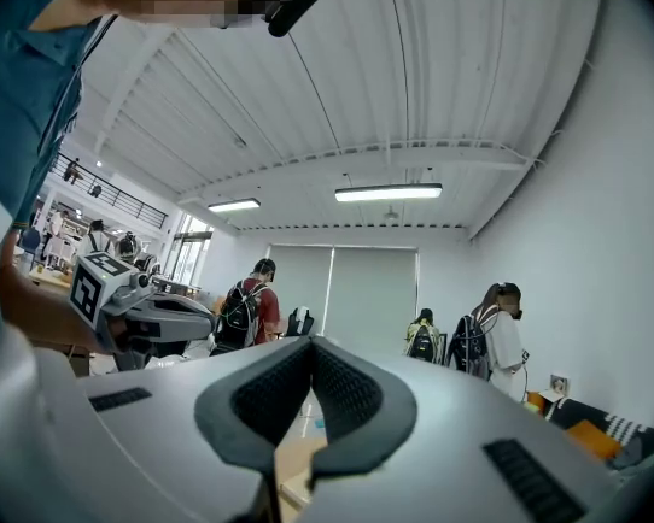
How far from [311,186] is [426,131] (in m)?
1.601

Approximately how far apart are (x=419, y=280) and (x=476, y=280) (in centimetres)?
102.1

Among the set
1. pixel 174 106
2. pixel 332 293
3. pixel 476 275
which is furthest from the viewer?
pixel 332 293

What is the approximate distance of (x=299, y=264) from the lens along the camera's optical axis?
13.450ft

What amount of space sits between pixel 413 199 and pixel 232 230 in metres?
4.270

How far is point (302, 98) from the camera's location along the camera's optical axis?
47.65 inches

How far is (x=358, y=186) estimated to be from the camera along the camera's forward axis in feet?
7.623

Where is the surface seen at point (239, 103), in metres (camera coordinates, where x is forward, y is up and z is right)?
(1.231, 1.465, -0.797)

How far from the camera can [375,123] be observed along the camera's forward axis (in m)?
1.384

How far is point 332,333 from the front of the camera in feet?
11.575

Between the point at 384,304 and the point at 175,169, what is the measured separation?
4.355m

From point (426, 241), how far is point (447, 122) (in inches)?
90.93

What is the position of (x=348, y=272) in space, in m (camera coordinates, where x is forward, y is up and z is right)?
(3.721, -0.237, 0.434)

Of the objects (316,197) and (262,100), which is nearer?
(262,100)

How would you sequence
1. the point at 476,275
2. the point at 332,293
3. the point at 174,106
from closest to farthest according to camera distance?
1. the point at 174,106
2. the point at 476,275
3. the point at 332,293

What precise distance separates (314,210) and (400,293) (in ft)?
7.250

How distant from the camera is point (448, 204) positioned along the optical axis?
233.8 cm

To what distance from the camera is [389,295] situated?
3357 mm

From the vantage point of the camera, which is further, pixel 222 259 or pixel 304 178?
pixel 222 259

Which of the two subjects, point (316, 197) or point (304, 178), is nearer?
point (304, 178)

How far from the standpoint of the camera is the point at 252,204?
2499mm

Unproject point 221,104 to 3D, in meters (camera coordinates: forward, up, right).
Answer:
(1.219, 1.493, -0.992)

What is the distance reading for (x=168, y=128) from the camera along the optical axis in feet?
4.591
